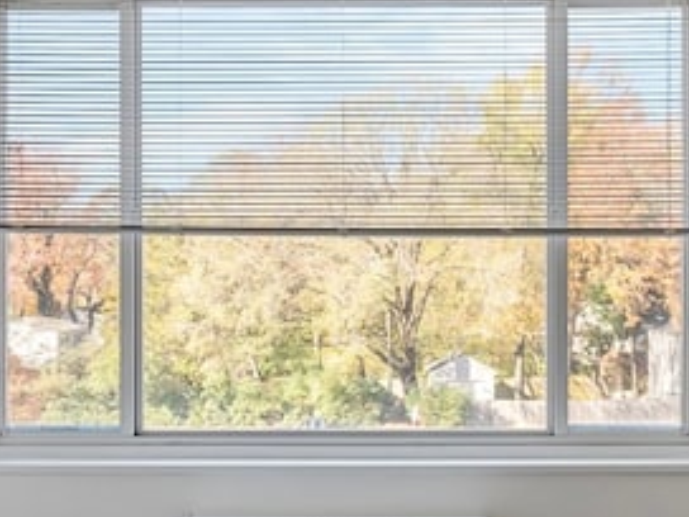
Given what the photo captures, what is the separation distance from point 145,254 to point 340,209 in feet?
2.21

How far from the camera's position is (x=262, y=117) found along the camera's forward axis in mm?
4415

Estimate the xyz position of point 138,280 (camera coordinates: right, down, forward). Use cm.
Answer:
(-69, 7, 443)

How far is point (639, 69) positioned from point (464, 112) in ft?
1.96

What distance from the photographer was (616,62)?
439cm

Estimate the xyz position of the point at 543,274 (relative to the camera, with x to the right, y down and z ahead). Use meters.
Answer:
(0.66, 0.06, 4.40)

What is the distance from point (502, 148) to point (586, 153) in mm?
278

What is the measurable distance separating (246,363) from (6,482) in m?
0.87

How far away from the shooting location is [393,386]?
442 centimetres

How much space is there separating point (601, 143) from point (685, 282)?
1.77 ft

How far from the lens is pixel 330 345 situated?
4.42 m

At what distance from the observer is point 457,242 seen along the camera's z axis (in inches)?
173

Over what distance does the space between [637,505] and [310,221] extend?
141 cm

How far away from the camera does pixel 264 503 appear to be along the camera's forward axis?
4.26 meters

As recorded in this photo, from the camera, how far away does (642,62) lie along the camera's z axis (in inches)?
173

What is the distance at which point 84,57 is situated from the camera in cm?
445

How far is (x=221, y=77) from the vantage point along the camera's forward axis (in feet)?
14.5

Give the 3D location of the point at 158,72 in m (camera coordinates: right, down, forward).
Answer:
(-0.62, -0.62, 4.43)
